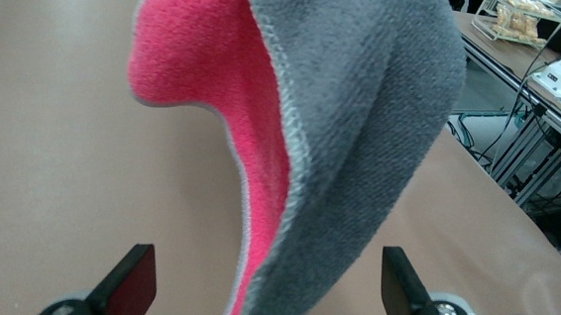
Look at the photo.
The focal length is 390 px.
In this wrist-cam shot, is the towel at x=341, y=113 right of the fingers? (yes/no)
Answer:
Yes.
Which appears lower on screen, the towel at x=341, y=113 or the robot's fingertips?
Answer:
The robot's fingertips.
